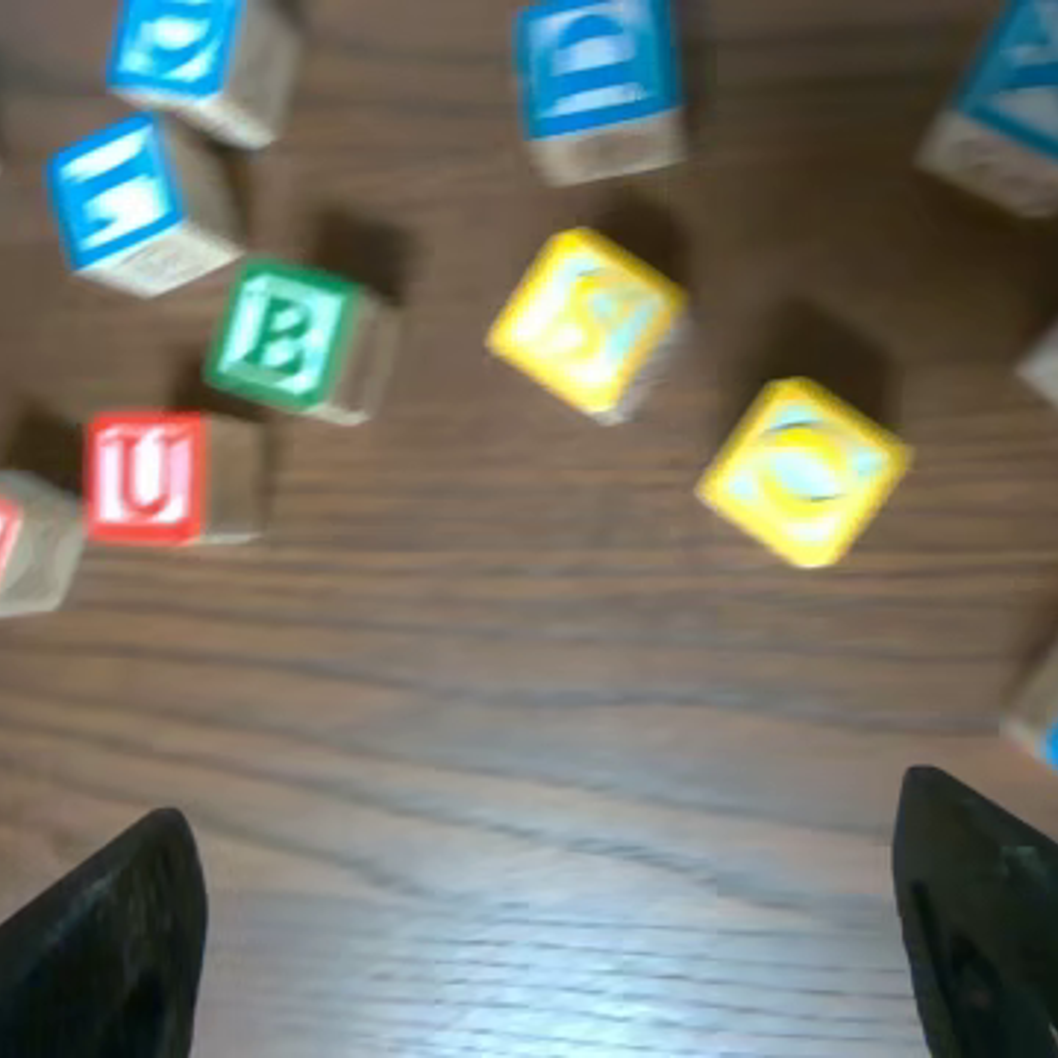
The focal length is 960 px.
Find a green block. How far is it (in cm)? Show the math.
Location: (283, 342)
Endpoints: (263, 400), (307, 269)
Span in the image = √((307 - 263)² + (400 - 269)²) = 138 px
Real span ≈ 3.2 cm
Depth = focal length · real span / span in the image = 960 · 3.2 / 138 = 22.3 cm
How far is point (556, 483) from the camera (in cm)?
23.5
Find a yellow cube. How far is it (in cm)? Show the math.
Location: (806, 471)
Endpoints: (738, 426), (870, 519)
Span in the image = √((870 - 738)² + (519 - 426)²) = 161 px
Real span ≈ 3.2 cm
Depth = focal length · real span / span in the image = 960 · 3.2 / 161 = 19.1 cm
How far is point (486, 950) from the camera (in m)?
0.239
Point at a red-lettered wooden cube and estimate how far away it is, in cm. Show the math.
Location: (171, 465)
Endpoints: (86, 479), (263, 479)
Span in the image = 263 - 86 = 177 px
Real span ≈ 4.2 cm
Depth = focal length · real span / span in the image = 960 · 4.2 / 177 = 22.8 cm
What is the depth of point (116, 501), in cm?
22.8
